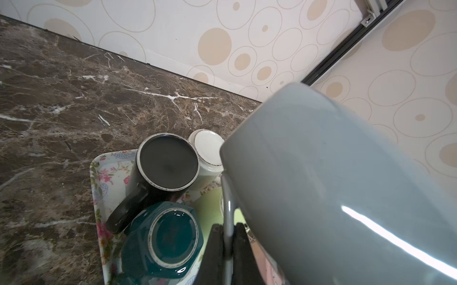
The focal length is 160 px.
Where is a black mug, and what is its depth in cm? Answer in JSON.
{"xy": [165, 168], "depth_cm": 19.5}
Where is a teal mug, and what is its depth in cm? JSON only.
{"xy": [164, 241], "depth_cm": 14.2}
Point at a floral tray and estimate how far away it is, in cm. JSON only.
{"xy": [111, 165], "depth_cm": 25.2}
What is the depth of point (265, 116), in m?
0.08
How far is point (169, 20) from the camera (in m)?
0.40
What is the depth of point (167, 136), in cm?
22.0
